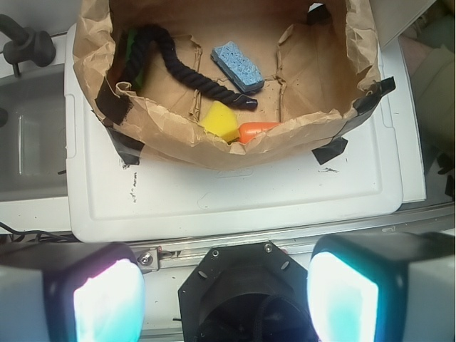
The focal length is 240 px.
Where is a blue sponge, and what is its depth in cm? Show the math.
Location: (243, 73)
Edge pixels: (219, 46), (258, 89)
Size in the image = sqrt((258 - 219)**2 + (89 - 46)**2) = 58 px
Actual size ~ 7.1 cm
Depth = focal length * actual size / size in the image = 240 * 7.1 / 58 = 29.4 cm
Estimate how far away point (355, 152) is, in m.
0.284
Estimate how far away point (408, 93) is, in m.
0.286
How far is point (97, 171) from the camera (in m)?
0.290
